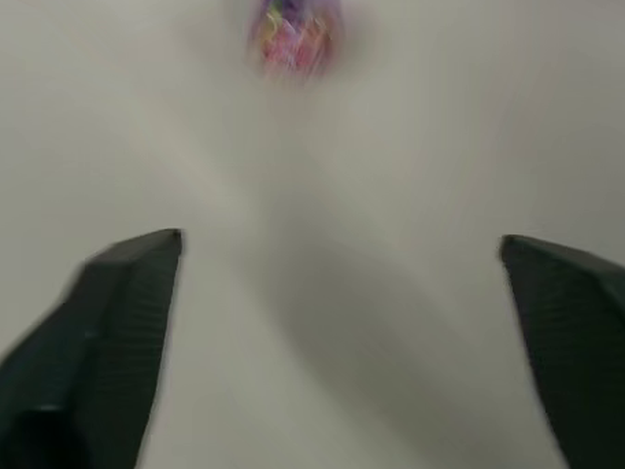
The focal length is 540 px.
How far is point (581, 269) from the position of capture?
7.6 centimetres

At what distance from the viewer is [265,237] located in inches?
5.70

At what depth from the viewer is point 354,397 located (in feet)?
0.406

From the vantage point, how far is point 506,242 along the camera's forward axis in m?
0.102

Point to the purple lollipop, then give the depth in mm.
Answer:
(293, 23), 175 mm

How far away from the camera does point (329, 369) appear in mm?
127

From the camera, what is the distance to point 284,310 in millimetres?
134

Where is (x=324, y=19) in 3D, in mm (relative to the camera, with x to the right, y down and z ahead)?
(4, -71, 176)

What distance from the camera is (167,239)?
0.309 feet

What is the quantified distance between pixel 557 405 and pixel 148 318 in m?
0.063

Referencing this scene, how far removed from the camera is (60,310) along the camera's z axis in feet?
0.222

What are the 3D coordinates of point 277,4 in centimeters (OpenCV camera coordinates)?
(-1.2, -7.7, 17.7)
